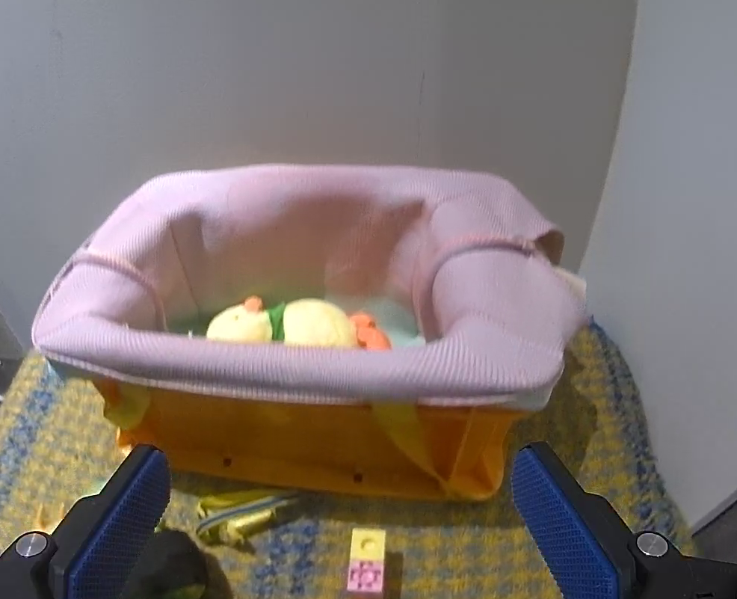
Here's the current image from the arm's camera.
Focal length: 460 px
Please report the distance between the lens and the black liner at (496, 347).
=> I can't spot any black liner.
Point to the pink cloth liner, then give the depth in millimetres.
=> (318, 375), 200 millimeters
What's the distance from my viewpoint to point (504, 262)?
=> ~261 millimeters
